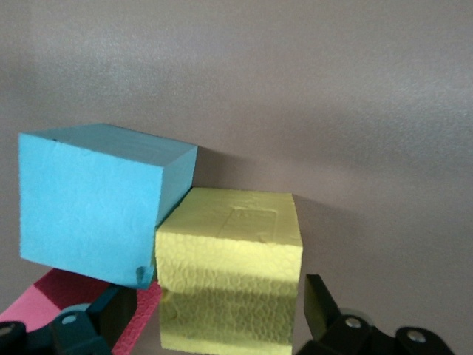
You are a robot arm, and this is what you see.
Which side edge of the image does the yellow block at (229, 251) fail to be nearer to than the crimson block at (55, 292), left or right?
left
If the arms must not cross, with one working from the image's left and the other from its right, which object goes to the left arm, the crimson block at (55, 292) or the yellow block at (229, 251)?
the crimson block
